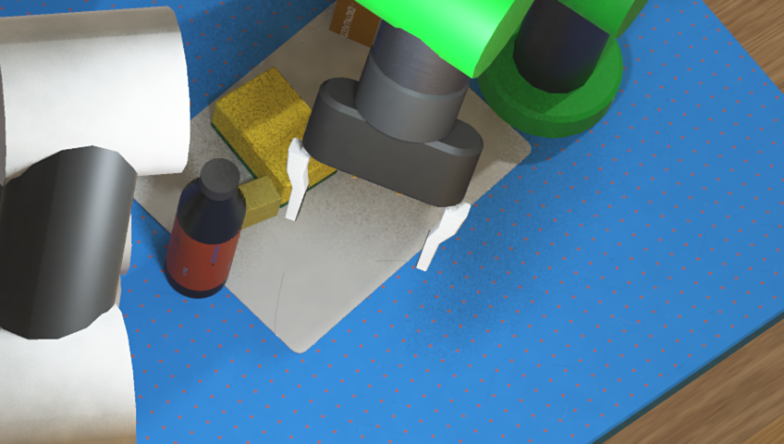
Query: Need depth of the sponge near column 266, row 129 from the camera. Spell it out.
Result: two hundred sixty-eight centimetres
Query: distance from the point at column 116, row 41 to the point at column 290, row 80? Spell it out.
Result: sixty-two centimetres
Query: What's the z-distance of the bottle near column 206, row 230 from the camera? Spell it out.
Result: two hundred fifty-four centimetres
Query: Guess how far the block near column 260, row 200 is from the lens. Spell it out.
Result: two hundred sixty-six centimetres
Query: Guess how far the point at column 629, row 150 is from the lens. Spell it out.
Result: two hundred seventy-seven centimetres
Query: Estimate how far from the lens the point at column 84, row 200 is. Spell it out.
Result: two hundred thirteen centimetres
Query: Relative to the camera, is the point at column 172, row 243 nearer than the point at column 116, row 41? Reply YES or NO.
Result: NO
